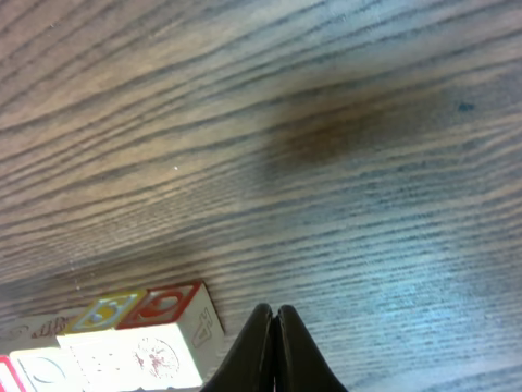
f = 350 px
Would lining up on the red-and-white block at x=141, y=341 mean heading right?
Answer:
no
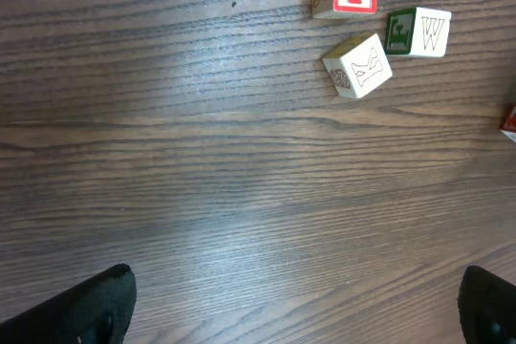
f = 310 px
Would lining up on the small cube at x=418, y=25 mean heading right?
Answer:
yes
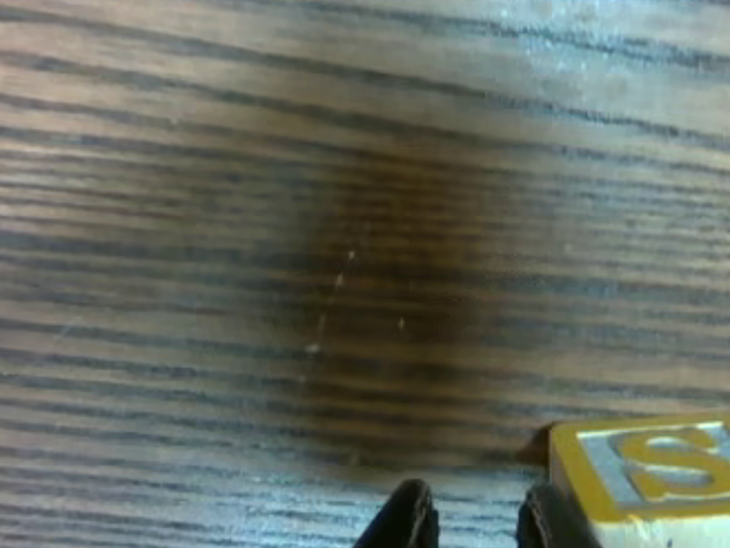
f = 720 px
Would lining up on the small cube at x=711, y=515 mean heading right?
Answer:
yes
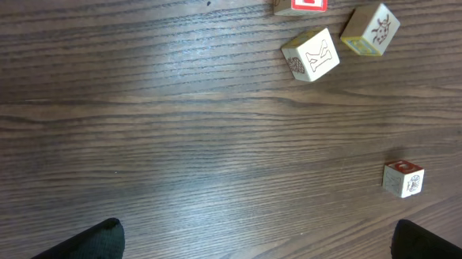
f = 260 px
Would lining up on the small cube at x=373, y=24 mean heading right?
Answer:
yes
